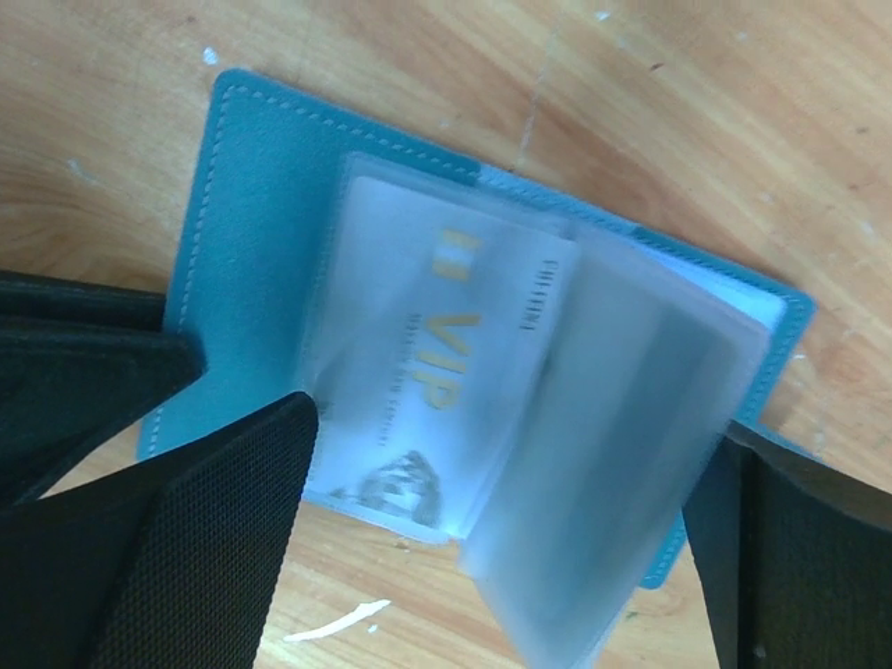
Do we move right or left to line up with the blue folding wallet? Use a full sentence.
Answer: To center on the blue folding wallet, the arm must translate left.
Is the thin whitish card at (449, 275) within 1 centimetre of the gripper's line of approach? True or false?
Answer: false
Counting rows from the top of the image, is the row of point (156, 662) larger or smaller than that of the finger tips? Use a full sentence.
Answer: The row number is larger for point (156, 662).
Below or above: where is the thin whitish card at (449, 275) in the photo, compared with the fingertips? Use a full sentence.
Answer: In the photo, the thin whitish card at (449, 275) is above the fingertips.
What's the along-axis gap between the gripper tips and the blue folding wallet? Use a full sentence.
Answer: Projected onto the approach axis, the distance from the fingertips to the blue folding wallet comes to 3.8 centimetres.
